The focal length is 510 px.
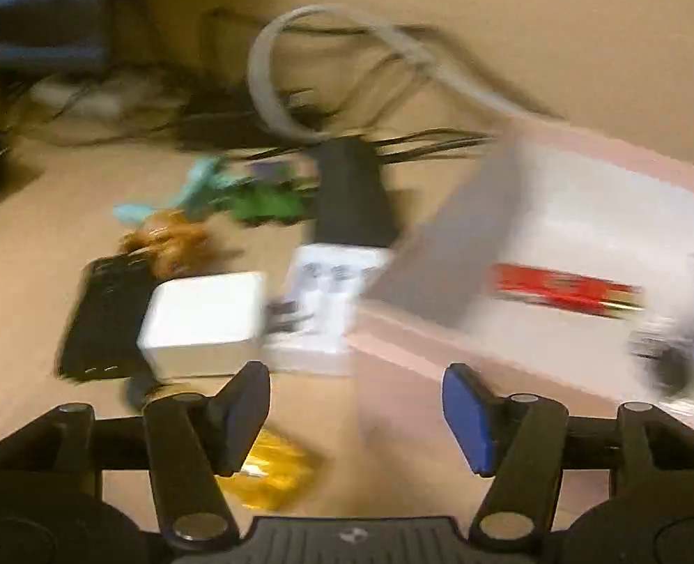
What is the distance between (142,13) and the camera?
1.526 feet

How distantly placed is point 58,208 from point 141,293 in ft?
0.51

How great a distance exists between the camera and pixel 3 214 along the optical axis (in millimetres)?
379

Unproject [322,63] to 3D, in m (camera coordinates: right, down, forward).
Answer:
(-0.022, -0.186, 0.428)

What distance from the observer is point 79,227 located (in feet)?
1.20

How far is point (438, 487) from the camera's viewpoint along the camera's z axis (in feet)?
0.72

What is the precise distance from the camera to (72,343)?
27.6 cm

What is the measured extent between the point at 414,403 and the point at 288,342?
79 mm

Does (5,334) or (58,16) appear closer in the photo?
(5,334)

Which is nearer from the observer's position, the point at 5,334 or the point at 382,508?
the point at 382,508

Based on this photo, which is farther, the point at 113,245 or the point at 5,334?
the point at 113,245

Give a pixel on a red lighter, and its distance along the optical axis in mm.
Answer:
(564, 291), 296 mm

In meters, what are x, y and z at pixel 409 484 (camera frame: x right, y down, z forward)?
(0.026, 0.090, 0.222)

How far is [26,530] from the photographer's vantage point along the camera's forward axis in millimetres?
48

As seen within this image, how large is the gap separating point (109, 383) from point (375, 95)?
1.012 ft

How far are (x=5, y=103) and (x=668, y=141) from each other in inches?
28.27

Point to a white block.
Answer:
(205, 321)

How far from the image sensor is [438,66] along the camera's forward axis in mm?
385

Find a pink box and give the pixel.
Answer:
(571, 394)

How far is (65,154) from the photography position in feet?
1.48

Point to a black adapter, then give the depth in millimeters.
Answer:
(351, 192), 360 millimeters
